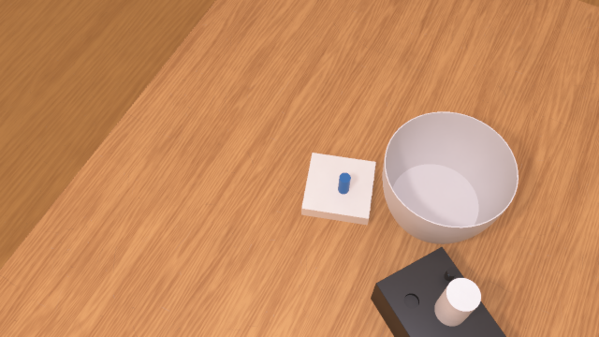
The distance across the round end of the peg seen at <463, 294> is 1.3 inches.
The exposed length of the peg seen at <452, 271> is 0.7 inches.
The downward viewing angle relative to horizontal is 61 deg.
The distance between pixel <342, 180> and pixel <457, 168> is 6.6 inches.
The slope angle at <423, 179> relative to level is 0 deg.
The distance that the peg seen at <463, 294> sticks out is 2.3 inches.
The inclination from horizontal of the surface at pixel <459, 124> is 86 deg.
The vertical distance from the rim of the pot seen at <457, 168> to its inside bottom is 3.7 inches.
